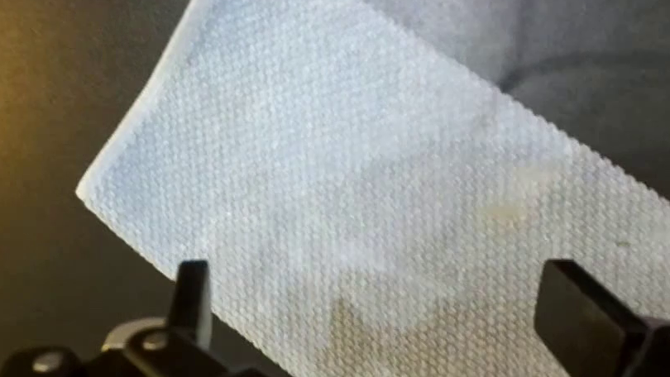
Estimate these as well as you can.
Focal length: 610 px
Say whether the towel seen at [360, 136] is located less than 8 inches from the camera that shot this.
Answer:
no
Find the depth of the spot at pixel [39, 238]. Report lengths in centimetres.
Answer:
34.9
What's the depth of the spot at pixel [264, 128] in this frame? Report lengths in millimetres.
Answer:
320
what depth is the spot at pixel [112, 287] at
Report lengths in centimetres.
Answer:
34.3
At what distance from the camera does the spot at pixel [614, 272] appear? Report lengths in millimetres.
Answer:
294
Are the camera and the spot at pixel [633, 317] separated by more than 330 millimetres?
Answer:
no
